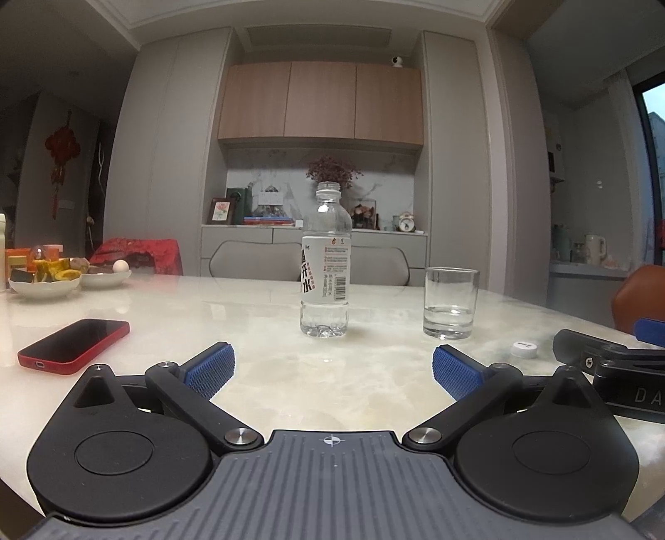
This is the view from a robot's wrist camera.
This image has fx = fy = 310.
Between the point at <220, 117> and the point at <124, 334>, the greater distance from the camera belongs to the point at <220, 117>.
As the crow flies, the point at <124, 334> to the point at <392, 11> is 2.10 m.
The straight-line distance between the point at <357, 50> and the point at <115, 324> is 2.36 m.
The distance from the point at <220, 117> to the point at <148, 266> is 1.03 m.
